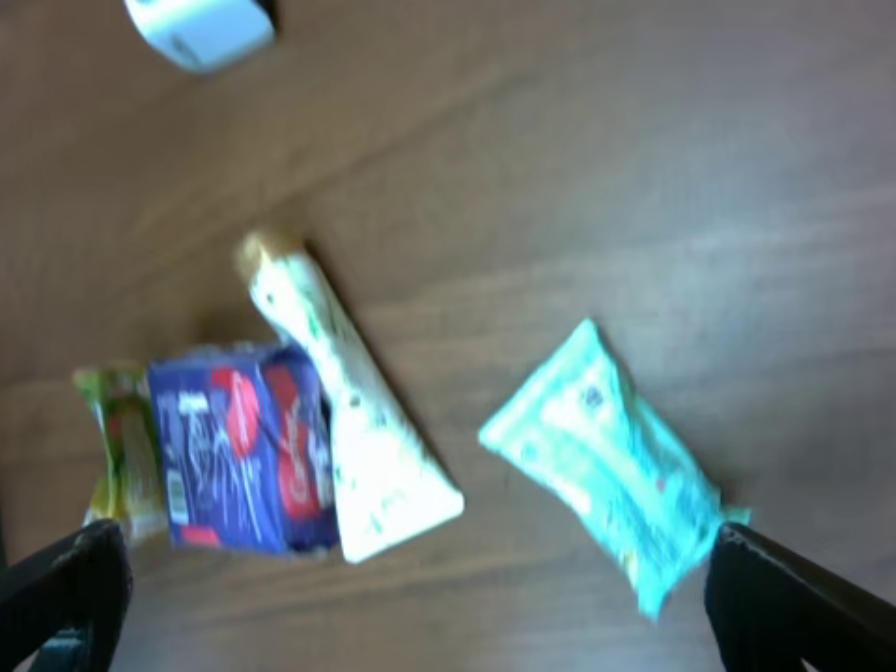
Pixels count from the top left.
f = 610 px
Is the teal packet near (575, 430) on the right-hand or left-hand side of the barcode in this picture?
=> Right.
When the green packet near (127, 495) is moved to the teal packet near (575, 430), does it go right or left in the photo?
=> Right.
